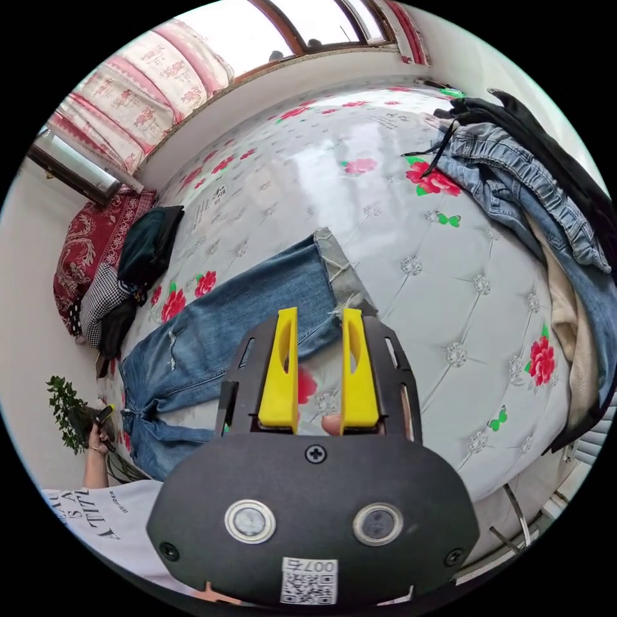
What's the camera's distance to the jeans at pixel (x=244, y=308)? 0.457m
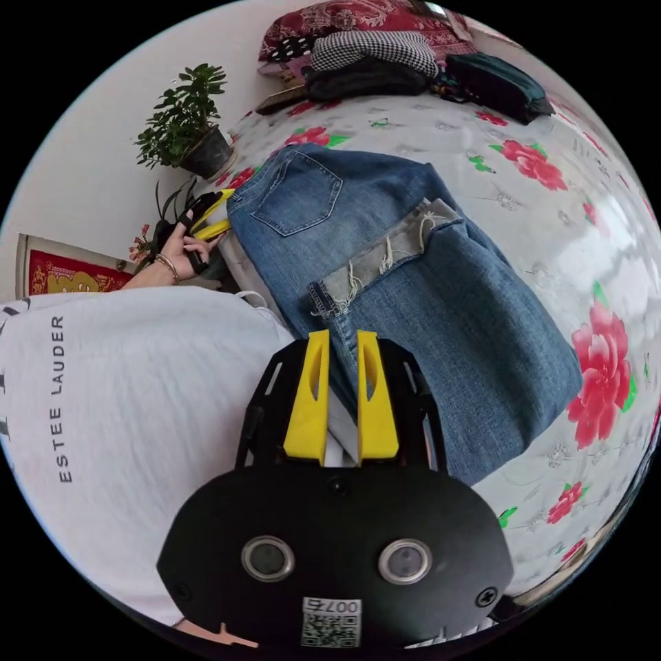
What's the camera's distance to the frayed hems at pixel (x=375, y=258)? 0.313m
